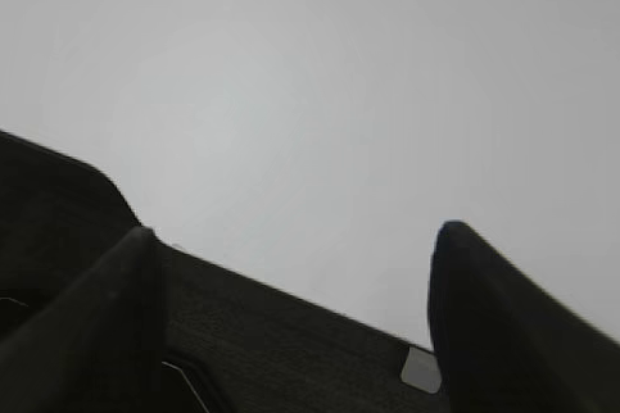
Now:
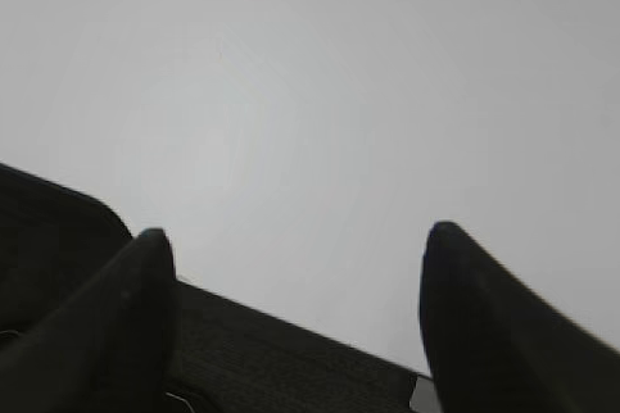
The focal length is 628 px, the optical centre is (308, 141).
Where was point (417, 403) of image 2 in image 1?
[408, 374]
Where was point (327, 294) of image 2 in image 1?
[324, 265]
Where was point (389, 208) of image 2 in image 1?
[387, 181]
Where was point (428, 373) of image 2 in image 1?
[427, 348]
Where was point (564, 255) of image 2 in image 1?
[561, 231]
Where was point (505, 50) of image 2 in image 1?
[508, 24]
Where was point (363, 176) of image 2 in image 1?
[362, 149]
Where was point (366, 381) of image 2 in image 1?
[359, 353]
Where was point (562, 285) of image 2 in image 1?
[559, 261]
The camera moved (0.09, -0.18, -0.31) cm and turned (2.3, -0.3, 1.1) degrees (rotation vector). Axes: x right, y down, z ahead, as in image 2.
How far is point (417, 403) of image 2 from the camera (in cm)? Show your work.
Same point in image 1: (408, 374)
Lens distortion: small
With the camera's turn undone = (408, 374) rotated by (-2.3, 0.3, -1.1) degrees = (418, 401)
Shift in y = 401 - 403 = -2 px, too small to triangulate
Estimated depth ≈ 91.0 cm
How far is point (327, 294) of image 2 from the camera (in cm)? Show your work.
Same point in image 1: (324, 265)
Lens distortion: small
With the camera's turn undone = (324, 265) rotated by (-2.3, 0.3, -1.1) degrees = (330, 291)
Shift in x = 330 - 327 = 3 px, too small to triangulate
Estimated depth ≈ 30.9 cm
